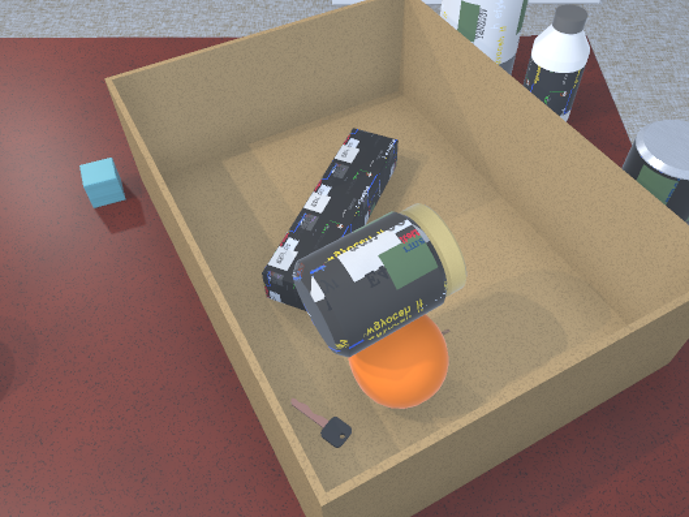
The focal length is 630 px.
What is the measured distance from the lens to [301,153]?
641 millimetres

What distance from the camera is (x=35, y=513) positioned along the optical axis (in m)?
0.426

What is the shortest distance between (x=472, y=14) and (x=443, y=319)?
1.042 feet

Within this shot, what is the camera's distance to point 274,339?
505 millimetres

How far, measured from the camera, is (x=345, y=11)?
594 mm

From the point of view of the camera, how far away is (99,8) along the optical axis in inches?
79.80

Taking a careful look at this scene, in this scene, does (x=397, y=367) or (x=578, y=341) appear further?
(x=578, y=341)

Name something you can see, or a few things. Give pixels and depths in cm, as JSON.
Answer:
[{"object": "box", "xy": [332, 207], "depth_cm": 54.4}, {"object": "cube", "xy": [102, 182], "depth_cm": 58.2}, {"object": "jar", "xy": [379, 278], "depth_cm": 37.4}, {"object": "bottle", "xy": [559, 60], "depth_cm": 60.2}]

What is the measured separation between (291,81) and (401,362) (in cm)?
33.2

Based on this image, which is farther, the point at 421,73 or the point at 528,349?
the point at 421,73

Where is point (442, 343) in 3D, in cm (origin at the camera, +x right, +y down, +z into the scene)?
(6.8, 5.9, 43.3)

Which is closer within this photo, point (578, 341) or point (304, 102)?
point (578, 341)

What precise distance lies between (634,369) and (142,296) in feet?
1.286

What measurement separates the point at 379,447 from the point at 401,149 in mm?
317

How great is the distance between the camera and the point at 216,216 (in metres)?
0.588

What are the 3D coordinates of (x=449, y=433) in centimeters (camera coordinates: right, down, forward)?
(5.6, 9.2, 33.2)

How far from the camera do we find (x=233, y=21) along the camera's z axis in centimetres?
197.0

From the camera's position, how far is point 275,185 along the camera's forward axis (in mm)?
613
